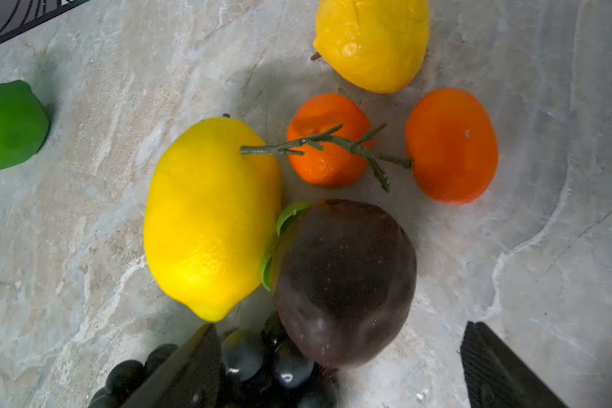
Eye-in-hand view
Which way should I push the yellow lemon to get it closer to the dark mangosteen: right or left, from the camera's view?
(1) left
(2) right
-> 2
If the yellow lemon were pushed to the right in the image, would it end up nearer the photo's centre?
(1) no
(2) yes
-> 2
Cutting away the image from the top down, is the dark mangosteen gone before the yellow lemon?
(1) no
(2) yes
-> 1
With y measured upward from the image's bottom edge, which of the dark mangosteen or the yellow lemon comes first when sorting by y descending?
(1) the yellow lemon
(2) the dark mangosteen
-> 1
